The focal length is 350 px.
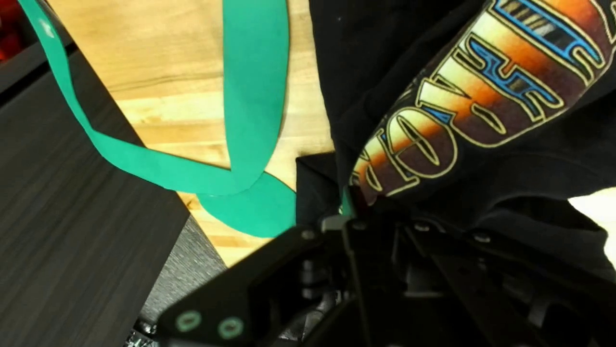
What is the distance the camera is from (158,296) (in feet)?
11.51

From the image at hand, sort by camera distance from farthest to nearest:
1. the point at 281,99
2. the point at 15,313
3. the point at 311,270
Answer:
the point at 15,313, the point at 281,99, the point at 311,270

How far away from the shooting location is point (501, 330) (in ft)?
0.24

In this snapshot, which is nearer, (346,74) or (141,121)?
(346,74)

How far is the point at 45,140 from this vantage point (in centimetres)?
53.1

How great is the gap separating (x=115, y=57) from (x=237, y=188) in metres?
0.16

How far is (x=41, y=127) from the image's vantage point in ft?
1.73

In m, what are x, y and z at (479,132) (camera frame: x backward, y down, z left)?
(-0.141, -0.016, -0.068)

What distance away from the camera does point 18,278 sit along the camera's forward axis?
0.47 metres

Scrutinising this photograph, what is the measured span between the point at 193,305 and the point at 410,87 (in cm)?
11.9

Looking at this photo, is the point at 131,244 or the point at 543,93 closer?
the point at 543,93

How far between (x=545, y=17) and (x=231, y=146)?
10.12 inches

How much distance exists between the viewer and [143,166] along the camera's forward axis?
1.256 ft

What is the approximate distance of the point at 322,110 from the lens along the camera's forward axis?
0.925 feet

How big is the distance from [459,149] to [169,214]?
27.20 inches

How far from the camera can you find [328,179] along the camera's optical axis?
311 mm

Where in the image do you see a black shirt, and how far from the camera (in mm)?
(327, 62), 225 mm

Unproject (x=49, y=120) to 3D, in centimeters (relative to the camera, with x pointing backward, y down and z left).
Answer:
(-54.2, -8.2, 39.6)
